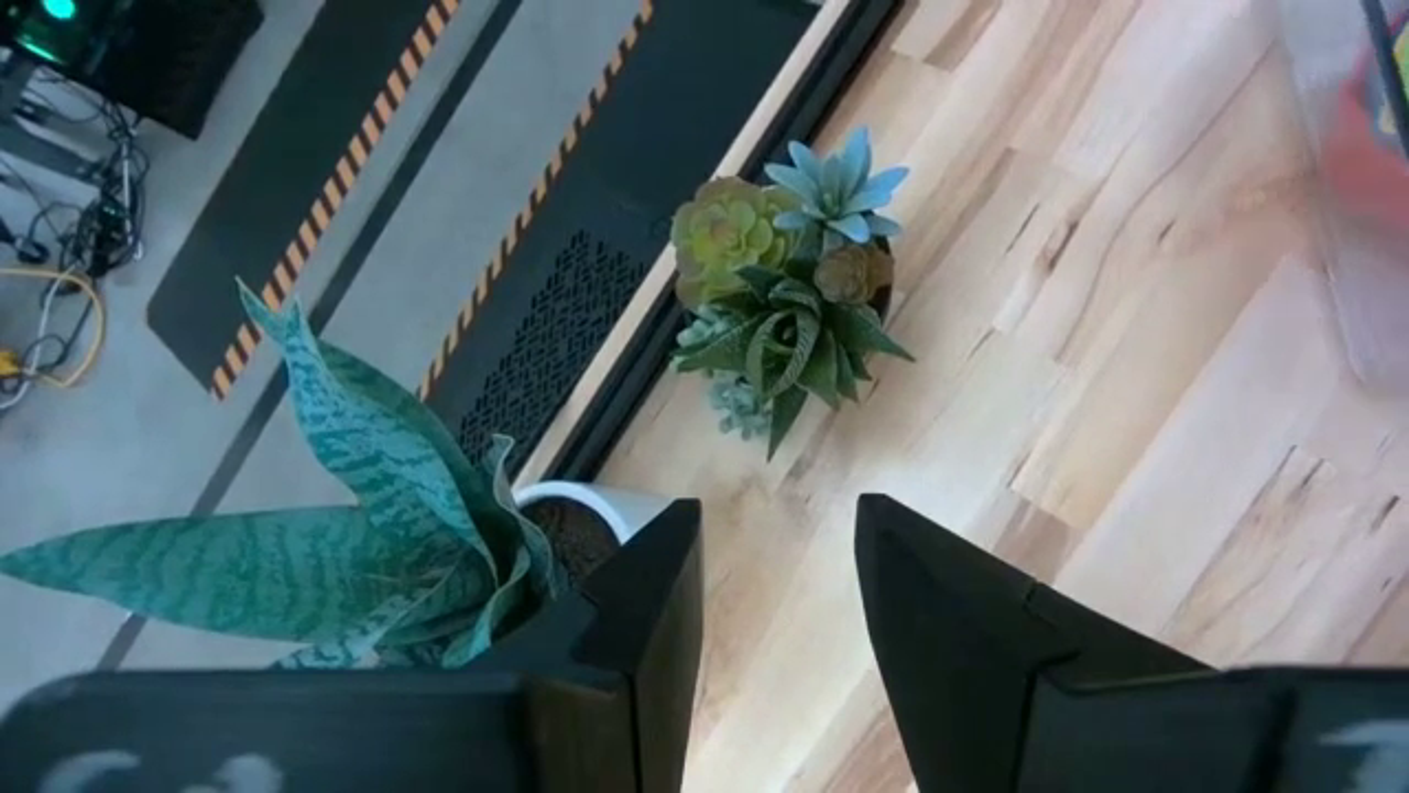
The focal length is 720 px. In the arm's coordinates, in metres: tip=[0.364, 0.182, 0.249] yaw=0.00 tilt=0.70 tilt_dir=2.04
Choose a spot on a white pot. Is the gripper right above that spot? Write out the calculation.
White pot: pixel (624, 507)
Spot straight below the gripper: (930, 573)
Offset right in the picture ≈ -0.134 m
Offset up in the picture ≈ 0.032 m
Picture right, in the arm's axes = (cos(yaw), sin(yaw)) = (cos(0.00), sin(0.00)) = (1.000, 0.000)
Picture up, in the arm's axes = (-sin(yaw), cos(yaw)) = (0.000, 1.000)
Move = offset right · picture right + offset up · picture up = -0.134 · (1.000, 0.000) + 0.032 · (0.000, 1.000) = (-0.134, 0.032) m
Target = tip + move = (0.364, 0.182) + (-0.134, 0.032) = (0.230, 0.214) m
Distance to move = √((-0.134)² + 0.032²) = 0.138 m
Lined up (within 0.02 m)? 0.138 ≥ 0.02, so no
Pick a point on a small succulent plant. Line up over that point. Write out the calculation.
Small succulent plant: pixel (795, 340)
Spot straight below the gripper: (930, 573)
Offset right in the picture ≈ -0.036 m
Offset up in the picture ≈ 0.090 m
Picture right, in the arm's axes = (cos(yaw), sin(yaw)) = (cos(0.00), sin(0.00)) = (1.000, 0.000)
Picture up, in the arm's axes = (-sin(yaw), cos(yaw)) = (0.000, 1.000)
Move = offset right · picture right + offset up · picture up = -0.036 · (1.000, 0.000) + 0.090 · (0.000, 1.000) = (-0.036, 0.090) m
Target = tip + move = (0.364, 0.182) + (-0.036, 0.090) = (0.328, 0.272) m
Distance to move = √((-0.036)² + 0.090²) = 0.097 m
Already lined up (within 0.02 m)? 0.097 ≥ 0.02, so no
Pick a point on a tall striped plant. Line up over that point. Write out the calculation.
Tall striped plant: pixel (403, 576)
Spot straight below the gripper: (930, 573)
Offset right in the picture ≈ -0.189 m
Offset up in the picture ≈ -0.001 m
Picture right, in the arm's axes = (cos(yaw), sin(yaw)) = (cos(0.00), sin(0.00)) = (1.000, 0.000)
Picture up, in the arm's axes = (-sin(yaw), cos(yaw)) = (0.000, 1.000)
Move = offset right · picture right + offset up · picture up = -0.189 · (1.000, 0.000) + (-0.001) · (0.000, 1.000) = (-0.189, -0.001) m
Target = tip + move = (0.364, 0.182) + (-0.189, -0.001) = (0.175, 0.181) m
Distance to move = √((-0.189)² + (-0.001)²) = 0.189 m
Already lined up (within 0.02 m)? 0.189 ≥ 0.02, so no
